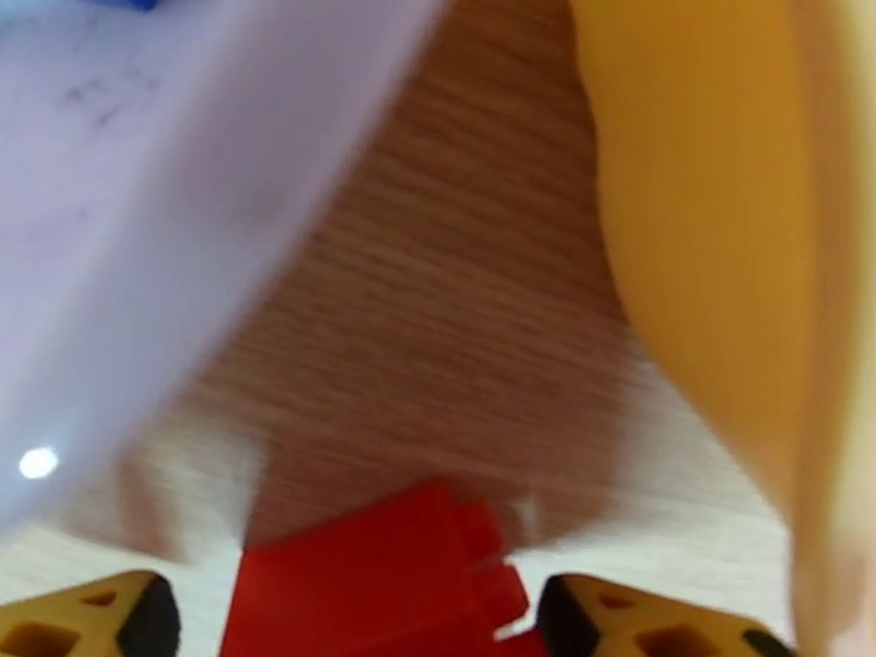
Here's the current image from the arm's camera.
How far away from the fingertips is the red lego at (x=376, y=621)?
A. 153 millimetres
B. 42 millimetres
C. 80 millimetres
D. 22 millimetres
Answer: D
